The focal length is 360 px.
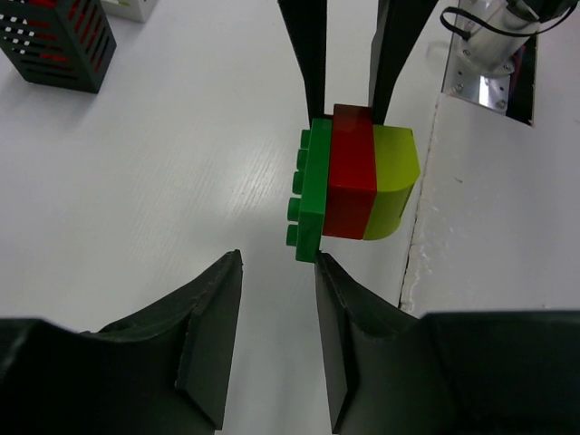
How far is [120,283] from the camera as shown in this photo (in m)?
0.322

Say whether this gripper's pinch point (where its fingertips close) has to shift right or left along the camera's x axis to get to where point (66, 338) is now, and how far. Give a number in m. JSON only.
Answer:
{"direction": "left", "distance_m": 0.019}

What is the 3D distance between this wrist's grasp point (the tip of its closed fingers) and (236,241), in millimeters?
208

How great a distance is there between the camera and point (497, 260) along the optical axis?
38.2 cm

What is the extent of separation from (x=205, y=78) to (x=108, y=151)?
0.139 meters

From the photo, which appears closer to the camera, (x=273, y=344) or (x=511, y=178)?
(x=273, y=344)

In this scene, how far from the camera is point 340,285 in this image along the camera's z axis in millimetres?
104

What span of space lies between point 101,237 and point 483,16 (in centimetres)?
52.8

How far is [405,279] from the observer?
1.184ft

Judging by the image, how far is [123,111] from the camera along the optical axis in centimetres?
38.4

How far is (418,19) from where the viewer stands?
0.135m

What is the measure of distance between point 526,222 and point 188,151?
388 mm

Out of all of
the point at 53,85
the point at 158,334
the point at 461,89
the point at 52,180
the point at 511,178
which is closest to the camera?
the point at 158,334

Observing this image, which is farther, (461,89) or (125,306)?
(461,89)

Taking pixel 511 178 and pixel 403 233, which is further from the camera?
pixel 511 178

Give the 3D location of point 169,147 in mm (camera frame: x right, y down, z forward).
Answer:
(-131, -75, 377)

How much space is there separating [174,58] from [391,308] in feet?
1.399

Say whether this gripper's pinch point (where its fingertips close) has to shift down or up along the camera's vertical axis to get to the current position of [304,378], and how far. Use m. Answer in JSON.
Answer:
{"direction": "down", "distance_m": 0.125}

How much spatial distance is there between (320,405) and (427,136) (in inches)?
12.75

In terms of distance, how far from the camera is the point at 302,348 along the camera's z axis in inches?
12.79

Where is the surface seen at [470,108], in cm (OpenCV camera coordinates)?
(23.0, -14.2, 45.7)

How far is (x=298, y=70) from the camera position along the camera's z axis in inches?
17.33

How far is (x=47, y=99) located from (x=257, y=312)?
318 millimetres

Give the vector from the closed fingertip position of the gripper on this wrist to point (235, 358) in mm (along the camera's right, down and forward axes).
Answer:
(-45, 106, 164)

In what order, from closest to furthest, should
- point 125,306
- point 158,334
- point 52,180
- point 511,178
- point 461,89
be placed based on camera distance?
point 158,334, point 125,306, point 52,180, point 511,178, point 461,89

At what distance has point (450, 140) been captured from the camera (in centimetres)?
43.3

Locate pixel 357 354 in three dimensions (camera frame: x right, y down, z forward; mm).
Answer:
(12, 25, 64)
